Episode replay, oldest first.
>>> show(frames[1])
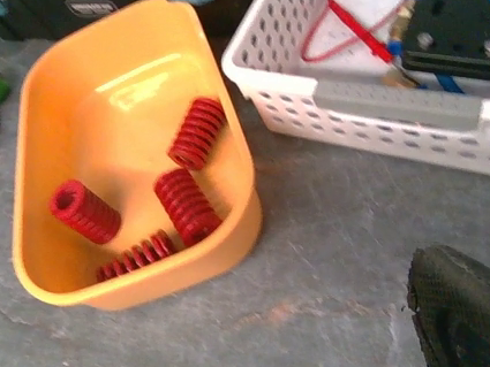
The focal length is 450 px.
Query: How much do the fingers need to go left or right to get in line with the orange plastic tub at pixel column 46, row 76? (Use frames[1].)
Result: Left by 5.1 inches
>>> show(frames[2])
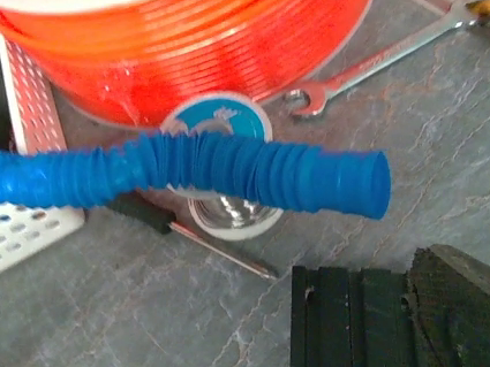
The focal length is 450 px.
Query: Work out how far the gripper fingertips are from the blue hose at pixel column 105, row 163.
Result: 4.3 inches
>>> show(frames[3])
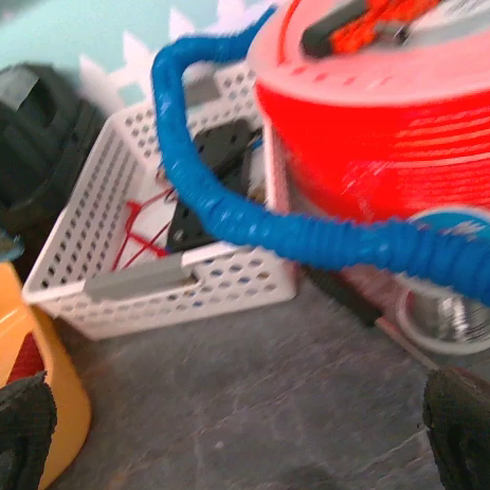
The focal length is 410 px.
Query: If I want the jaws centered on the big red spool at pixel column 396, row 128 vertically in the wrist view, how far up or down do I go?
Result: Up by 1.1 inches
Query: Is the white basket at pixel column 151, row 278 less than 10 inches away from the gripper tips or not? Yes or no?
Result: Yes
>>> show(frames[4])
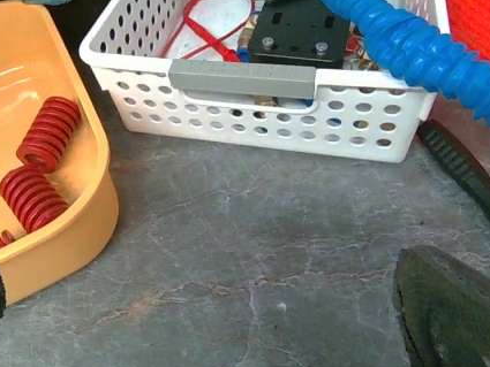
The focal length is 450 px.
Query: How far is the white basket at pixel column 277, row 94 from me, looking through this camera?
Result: 9.3 inches
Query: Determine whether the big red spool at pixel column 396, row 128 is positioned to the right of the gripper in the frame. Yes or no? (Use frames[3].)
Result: Yes
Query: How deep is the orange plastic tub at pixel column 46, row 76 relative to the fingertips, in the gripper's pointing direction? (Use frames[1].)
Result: 12.1 inches
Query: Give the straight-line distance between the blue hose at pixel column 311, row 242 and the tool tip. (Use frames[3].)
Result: 5.0 inches
